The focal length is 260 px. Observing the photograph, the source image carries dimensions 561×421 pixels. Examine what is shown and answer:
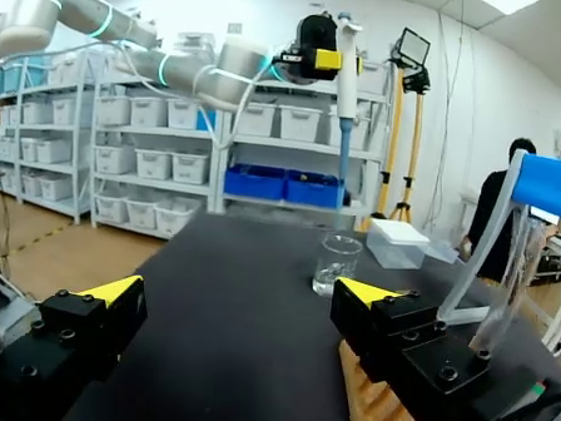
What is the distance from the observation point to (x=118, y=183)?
7.100 feet

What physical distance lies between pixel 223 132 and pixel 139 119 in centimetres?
71.3

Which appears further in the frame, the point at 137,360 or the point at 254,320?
the point at 254,320

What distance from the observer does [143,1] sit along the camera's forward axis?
6.168 feet

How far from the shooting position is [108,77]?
167.7 centimetres

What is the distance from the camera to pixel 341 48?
27.8 cm

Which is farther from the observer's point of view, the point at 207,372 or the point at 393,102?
the point at 393,102

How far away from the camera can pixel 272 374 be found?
236 mm

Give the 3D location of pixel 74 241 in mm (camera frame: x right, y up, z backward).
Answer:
(-1668, -296, -1683)

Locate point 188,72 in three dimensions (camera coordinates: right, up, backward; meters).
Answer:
(-0.198, 0.309, -0.506)

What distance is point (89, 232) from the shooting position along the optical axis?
6.215 ft

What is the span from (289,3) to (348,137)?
241.2 cm

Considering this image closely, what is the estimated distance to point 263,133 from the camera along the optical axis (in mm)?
1795

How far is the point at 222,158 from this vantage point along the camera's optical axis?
181.0cm

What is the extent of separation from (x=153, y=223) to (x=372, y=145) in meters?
1.861

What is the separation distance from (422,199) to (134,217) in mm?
2628

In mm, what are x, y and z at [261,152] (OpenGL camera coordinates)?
(-168, 517, -2312)

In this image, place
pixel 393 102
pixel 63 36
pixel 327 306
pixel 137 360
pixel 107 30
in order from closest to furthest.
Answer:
pixel 137 360 → pixel 327 306 → pixel 107 30 → pixel 393 102 → pixel 63 36

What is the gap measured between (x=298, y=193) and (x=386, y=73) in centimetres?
108.1

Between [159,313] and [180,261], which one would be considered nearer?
[159,313]

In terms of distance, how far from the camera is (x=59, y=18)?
283 millimetres

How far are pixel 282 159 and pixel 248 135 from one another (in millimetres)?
591

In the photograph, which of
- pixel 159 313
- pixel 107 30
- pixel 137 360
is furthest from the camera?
pixel 107 30
